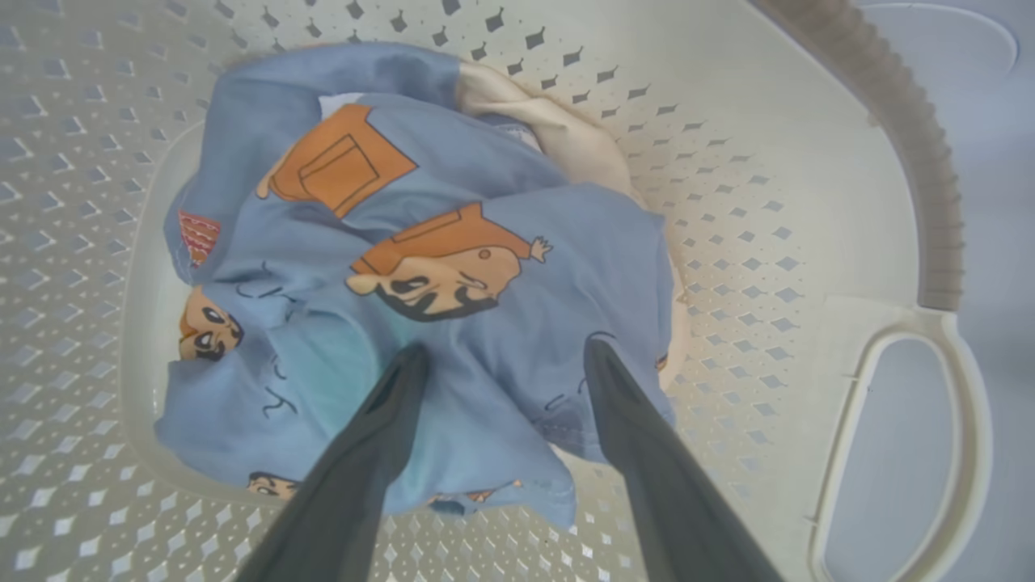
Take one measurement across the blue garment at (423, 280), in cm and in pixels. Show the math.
Physical size ≈ 17.9 cm
Endpoints: (172, 261), (672, 300)
Apparent size = √((672 − 172)² + (300 − 261)²) = 502 px
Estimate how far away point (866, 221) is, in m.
0.13
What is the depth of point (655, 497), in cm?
6.4
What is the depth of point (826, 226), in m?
0.14
